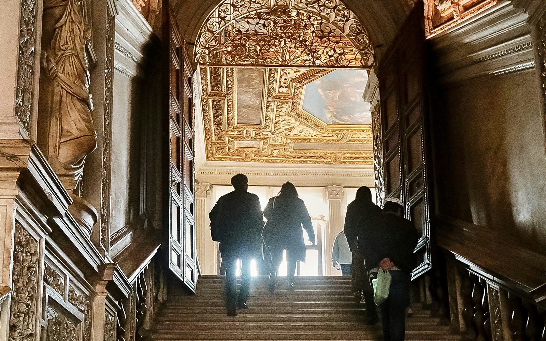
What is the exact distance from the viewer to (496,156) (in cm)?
771

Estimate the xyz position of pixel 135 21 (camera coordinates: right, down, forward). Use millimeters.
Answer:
(-1476, -1601, 8383)

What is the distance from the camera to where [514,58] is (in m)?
7.54

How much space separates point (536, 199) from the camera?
6.89 m

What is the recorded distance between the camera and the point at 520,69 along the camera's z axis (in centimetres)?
738

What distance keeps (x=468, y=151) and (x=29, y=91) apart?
5.36 meters

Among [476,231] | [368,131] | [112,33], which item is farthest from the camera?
[368,131]

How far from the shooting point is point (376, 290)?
643cm

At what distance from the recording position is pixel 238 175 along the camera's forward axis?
26.6 ft

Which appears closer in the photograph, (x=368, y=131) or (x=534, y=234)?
(x=534, y=234)

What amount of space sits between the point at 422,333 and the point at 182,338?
7.21 ft

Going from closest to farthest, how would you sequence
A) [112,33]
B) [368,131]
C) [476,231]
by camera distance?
1. [112,33]
2. [476,231]
3. [368,131]

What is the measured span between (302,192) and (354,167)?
162 cm

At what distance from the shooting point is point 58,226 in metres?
4.24

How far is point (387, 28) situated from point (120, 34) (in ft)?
13.8

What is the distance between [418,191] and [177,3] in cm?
427

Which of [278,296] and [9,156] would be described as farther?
[278,296]

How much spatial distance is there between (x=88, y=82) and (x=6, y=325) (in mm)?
2329

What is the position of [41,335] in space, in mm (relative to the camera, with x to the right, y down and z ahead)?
(-1208, 861, 4059)

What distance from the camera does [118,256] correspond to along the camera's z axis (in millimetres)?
6949

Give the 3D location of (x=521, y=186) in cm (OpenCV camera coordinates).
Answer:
(229, 14, 719)

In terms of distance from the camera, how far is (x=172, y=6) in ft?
34.2

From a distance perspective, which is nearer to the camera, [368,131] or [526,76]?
[526,76]
